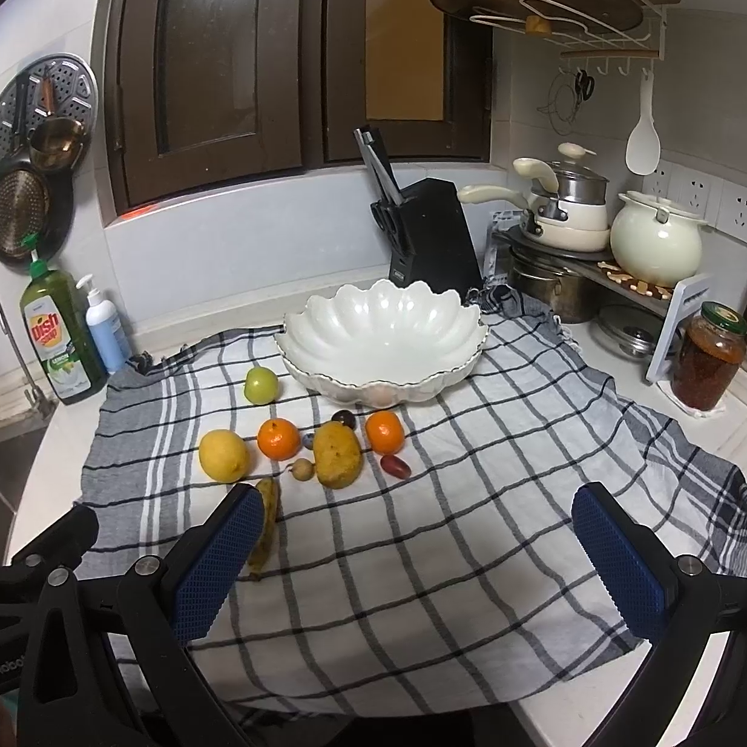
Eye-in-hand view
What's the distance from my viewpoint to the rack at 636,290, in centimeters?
47.2 centimeters
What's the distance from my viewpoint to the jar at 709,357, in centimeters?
39.8 centimeters
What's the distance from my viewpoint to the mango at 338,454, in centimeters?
35.6 centimeters
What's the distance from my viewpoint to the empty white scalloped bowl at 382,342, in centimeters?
57.6 centimeters
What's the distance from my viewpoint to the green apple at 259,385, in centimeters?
43.9 centimeters
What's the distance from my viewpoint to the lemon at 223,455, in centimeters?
33.2 centimeters
